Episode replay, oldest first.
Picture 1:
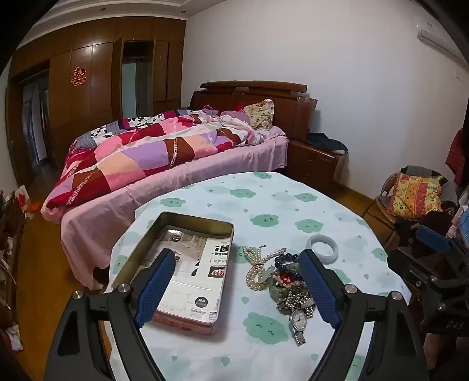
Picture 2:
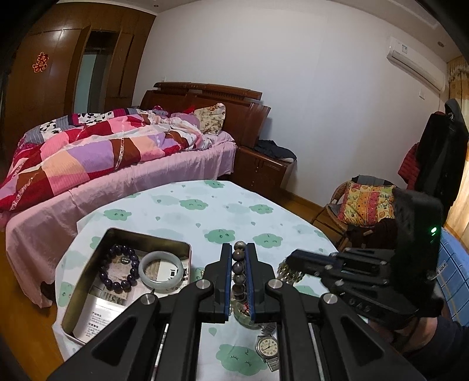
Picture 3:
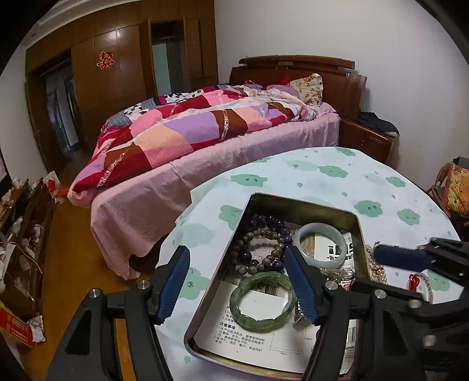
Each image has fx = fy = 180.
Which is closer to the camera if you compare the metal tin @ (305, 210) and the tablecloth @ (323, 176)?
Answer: The metal tin
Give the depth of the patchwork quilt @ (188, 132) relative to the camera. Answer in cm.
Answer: 76.1 centimeters
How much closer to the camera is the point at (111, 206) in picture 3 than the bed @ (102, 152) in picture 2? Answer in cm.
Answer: 11.0 centimeters
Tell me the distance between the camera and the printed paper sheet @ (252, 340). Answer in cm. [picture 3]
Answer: 12.9 centimeters
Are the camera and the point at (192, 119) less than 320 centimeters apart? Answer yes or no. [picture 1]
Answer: Yes
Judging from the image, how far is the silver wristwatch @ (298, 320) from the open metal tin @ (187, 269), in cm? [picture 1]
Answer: 19.4 centimeters
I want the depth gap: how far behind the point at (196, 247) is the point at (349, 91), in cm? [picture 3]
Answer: 97.0 centimeters
